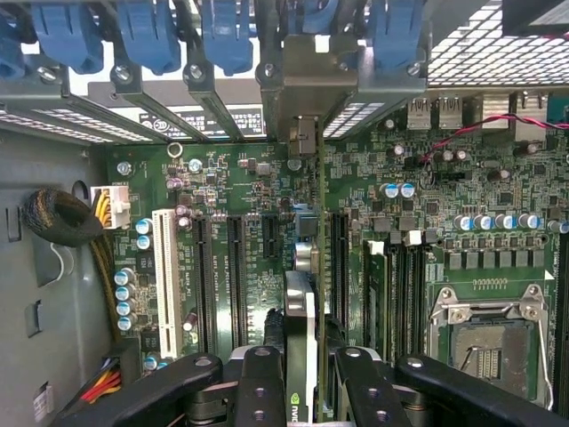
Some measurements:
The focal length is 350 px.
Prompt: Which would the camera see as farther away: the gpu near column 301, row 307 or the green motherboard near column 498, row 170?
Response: the green motherboard

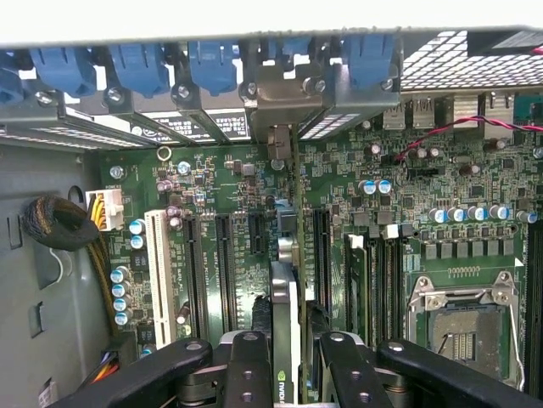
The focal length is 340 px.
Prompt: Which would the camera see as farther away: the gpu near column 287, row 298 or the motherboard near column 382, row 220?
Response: the motherboard

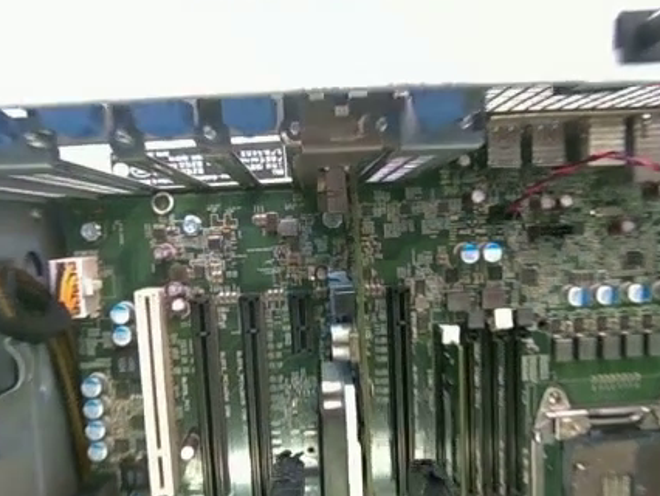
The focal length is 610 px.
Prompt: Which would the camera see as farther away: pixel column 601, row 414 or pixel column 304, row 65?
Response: pixel column 601, row 414

